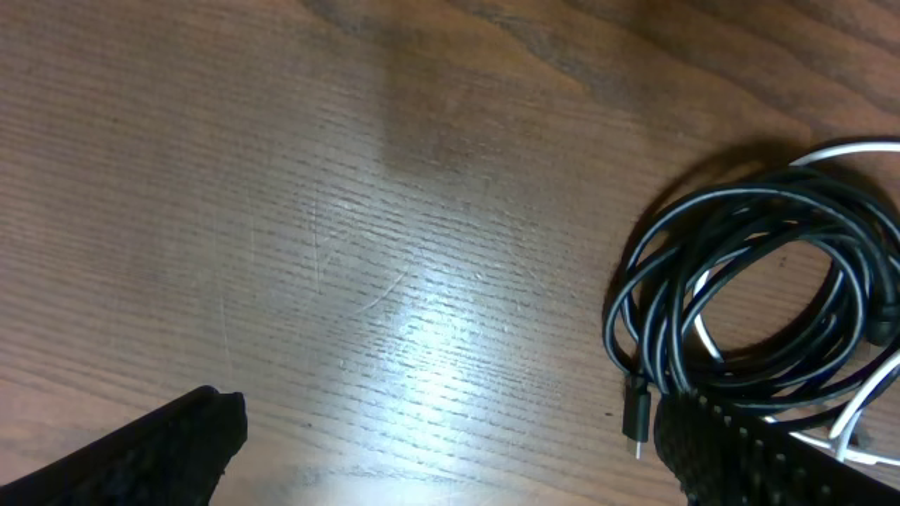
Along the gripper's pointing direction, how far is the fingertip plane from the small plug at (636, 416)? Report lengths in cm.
7.1 centimeters

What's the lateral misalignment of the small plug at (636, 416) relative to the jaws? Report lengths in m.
right 0.078 meters

